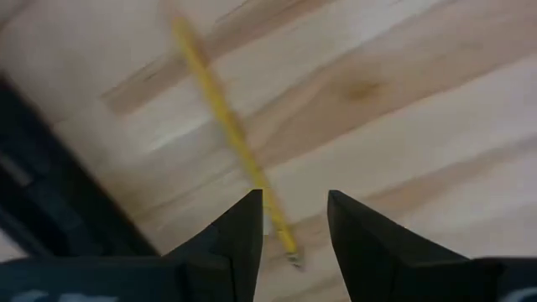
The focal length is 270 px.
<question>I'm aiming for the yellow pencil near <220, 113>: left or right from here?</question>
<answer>Left</answer>
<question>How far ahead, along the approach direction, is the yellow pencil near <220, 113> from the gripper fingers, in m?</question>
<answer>0.071 meters</answer>
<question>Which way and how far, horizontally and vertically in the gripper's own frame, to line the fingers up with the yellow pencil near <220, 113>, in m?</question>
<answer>0.042 meters left, 0.021 meters up</answer>
